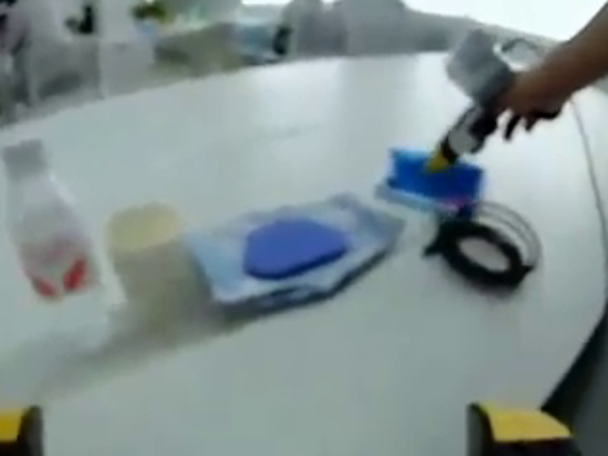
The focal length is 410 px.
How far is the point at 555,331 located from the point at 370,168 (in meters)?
0.355

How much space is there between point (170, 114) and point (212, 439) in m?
0.749

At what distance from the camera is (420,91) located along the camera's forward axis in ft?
3.396

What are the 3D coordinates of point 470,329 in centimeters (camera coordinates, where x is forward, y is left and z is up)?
(32.4, -14.5, -8.5)

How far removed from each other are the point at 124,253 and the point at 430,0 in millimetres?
2996

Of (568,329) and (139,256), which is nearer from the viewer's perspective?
(139,256)

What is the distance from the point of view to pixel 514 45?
1.291 feet

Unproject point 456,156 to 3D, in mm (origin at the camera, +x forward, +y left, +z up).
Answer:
(474, -189, 87)

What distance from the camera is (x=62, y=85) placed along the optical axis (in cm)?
195.6

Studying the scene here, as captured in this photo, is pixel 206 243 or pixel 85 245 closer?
pixel 85 245

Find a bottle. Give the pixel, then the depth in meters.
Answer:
(45, 247), 0.233 meters

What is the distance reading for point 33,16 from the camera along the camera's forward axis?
73.16 inches

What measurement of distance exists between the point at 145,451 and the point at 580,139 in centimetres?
101.9

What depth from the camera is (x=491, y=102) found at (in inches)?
16.46

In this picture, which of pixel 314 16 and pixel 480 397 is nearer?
pixel 480 397

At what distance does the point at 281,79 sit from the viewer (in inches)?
43.69

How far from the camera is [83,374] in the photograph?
270mm

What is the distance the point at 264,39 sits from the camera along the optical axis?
9.419 ft
